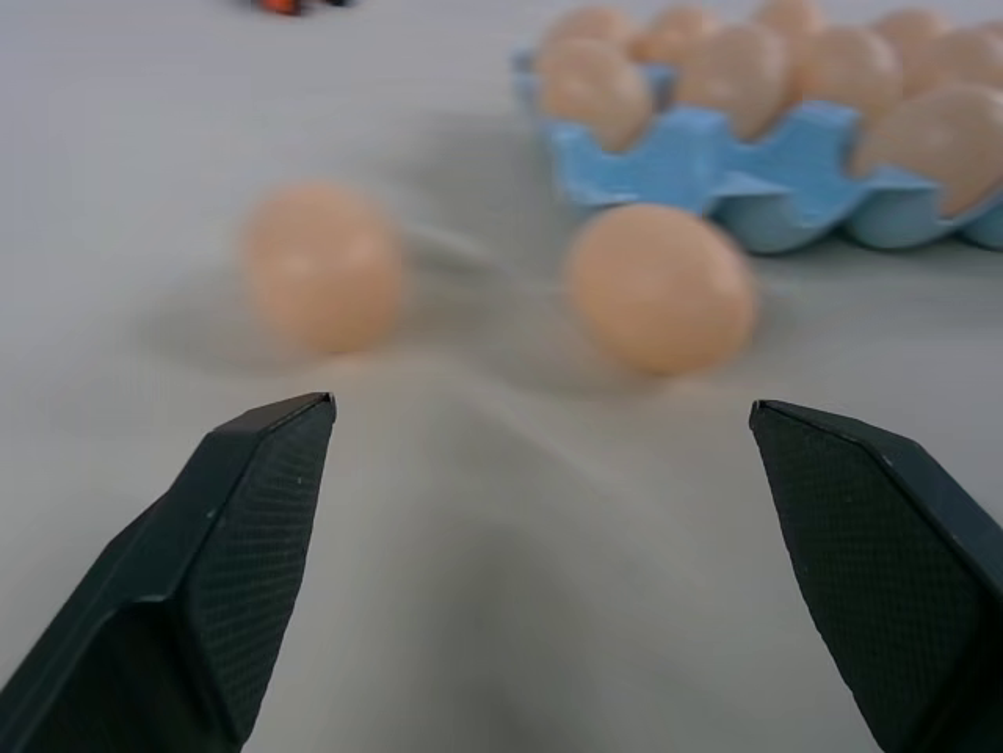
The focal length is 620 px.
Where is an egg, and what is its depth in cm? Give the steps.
Position in the image: (663, 297)
Endpoints: (572, 307), (747, 270)
Apparent size = √((747 − 572)² + (307 − 270)²) = 179 px
True size ≈ 4.4 cm
Depth = focal length × true size ÷ apparent size = 620 × 4.4 ÷ 179 = 15.2 cm
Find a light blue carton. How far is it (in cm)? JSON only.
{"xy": [781, 192], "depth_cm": 17.5}
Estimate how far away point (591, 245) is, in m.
0.155
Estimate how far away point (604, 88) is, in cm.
20.4
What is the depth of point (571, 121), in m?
0.206
